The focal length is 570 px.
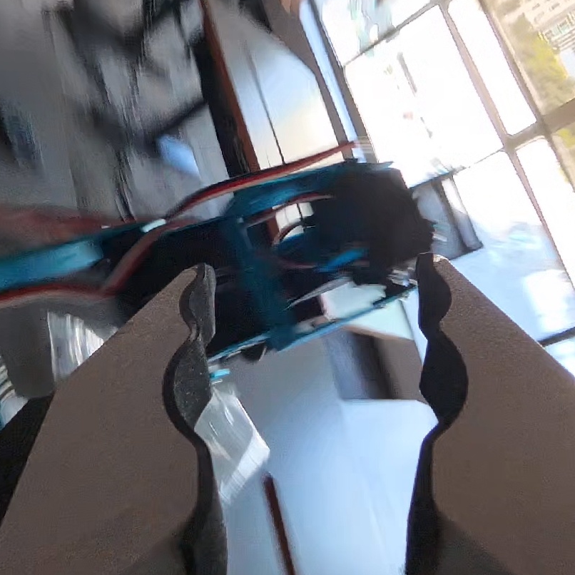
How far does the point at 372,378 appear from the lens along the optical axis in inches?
131.47

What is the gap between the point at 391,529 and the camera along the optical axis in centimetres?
141.1

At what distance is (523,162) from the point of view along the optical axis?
3523 mm

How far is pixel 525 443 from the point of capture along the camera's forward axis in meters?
0.08

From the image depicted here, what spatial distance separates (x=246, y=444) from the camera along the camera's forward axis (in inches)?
17.40

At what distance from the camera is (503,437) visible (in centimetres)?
8.1

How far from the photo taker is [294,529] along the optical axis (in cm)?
46.6

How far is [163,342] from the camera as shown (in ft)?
0.34
